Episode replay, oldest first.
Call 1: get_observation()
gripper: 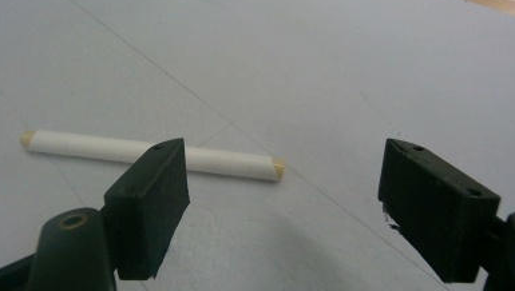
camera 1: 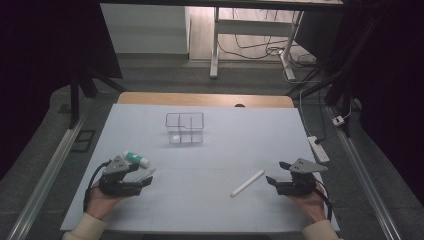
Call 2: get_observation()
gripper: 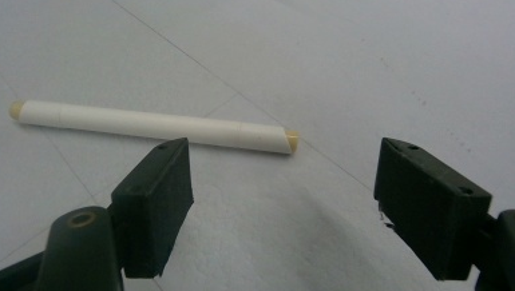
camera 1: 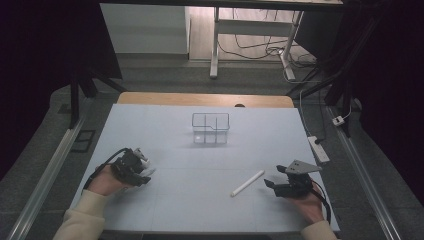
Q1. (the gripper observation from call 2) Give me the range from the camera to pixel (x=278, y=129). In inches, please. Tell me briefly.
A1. The depth of pixel (x=278, y=129) is 5.6 in.

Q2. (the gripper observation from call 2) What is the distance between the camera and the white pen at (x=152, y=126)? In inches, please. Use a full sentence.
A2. The camera is separated from the white pen at (x=152, y=126) by 5.7 in.

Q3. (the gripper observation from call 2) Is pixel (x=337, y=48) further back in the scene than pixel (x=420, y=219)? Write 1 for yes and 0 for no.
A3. 1

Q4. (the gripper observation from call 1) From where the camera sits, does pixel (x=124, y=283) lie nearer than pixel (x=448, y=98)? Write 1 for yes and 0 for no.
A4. 1

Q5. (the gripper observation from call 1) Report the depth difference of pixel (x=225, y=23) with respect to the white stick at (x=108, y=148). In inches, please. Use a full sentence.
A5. The distance from the camera to pixel (x=225, y=23) exceeds that to the white stick at (x=108, y=148) by 4.0 in.

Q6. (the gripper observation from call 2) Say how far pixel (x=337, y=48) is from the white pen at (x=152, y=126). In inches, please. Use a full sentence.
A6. Going straight from pixel (x=337, y=48) to the white pen at (x=152, y=126) covers 5.2 in.

